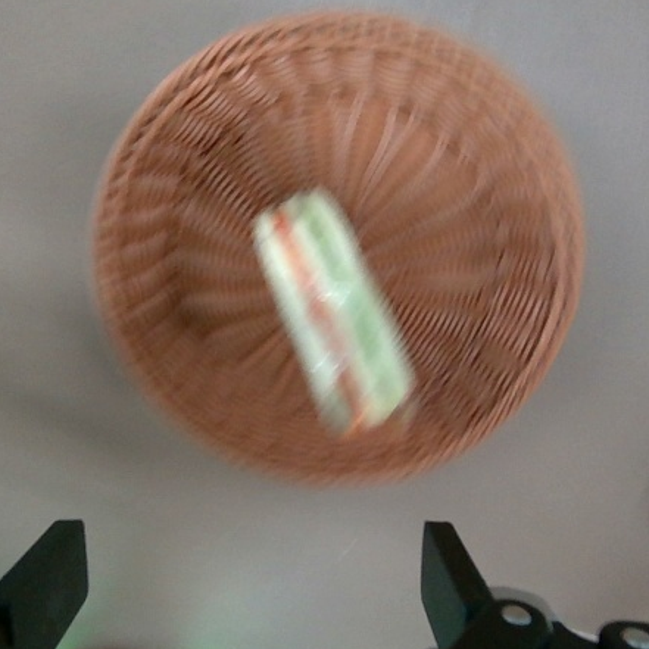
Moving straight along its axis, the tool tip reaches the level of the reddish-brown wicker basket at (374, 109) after 20.3 centimetres.
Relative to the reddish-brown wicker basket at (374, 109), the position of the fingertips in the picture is lower.
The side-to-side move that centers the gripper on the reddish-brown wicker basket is 5.7 centimetres to the right.
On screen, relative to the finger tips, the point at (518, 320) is higher.
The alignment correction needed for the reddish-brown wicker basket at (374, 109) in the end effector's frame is 5.7 centimetres to the right and 16.1 centimetres up.
